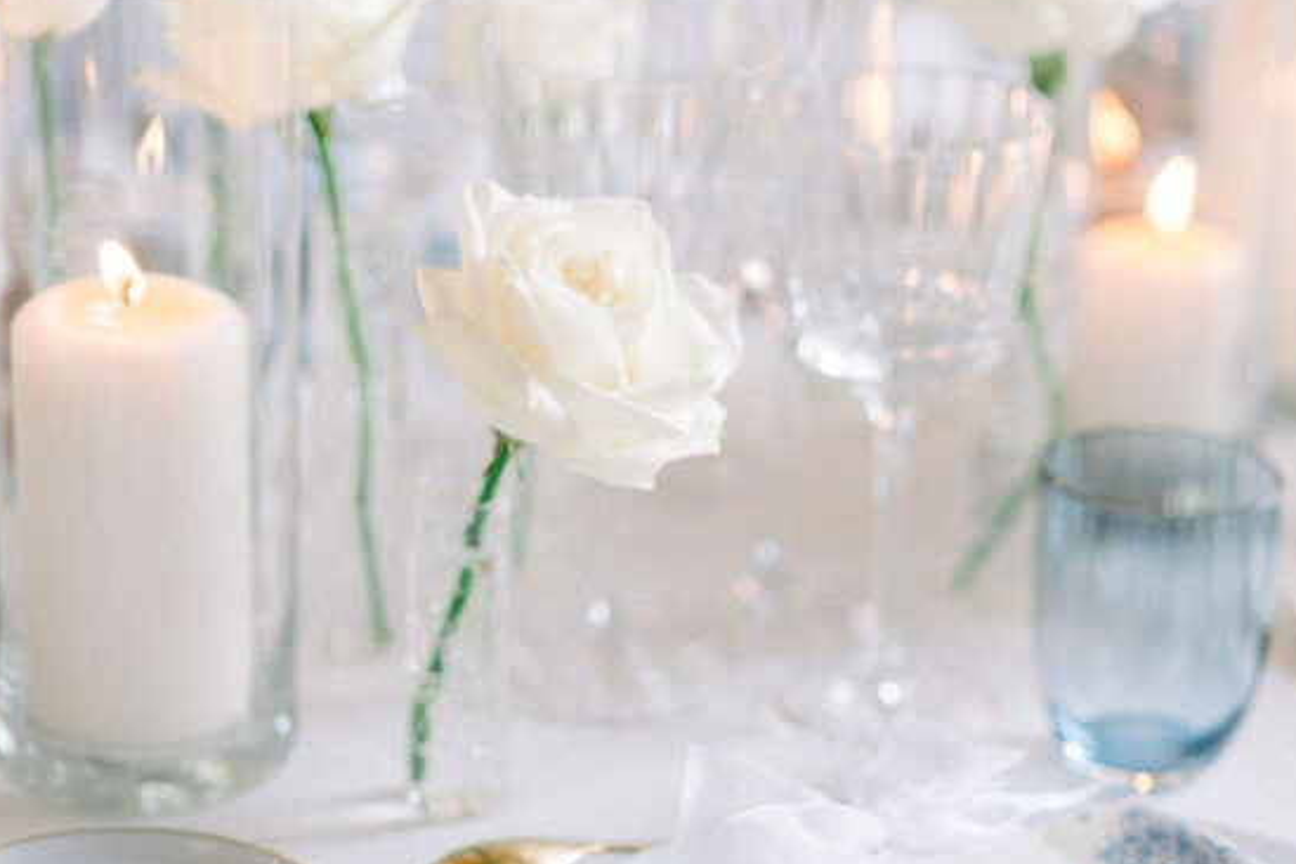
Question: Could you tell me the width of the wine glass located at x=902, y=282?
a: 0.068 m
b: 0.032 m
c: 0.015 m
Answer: a: 0.068 m

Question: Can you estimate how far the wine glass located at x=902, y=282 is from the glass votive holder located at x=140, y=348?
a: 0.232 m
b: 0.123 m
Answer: a: 0.232 m

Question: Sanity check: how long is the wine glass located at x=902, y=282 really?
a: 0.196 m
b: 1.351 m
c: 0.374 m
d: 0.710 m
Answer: a: 0.196 m

